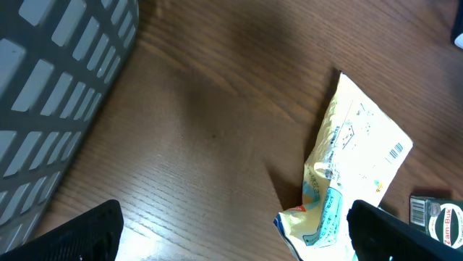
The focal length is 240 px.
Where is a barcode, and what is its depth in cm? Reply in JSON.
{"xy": [417, 204], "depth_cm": 30.0}
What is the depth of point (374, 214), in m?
0.077
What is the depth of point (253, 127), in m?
0.275
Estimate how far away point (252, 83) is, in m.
0.278
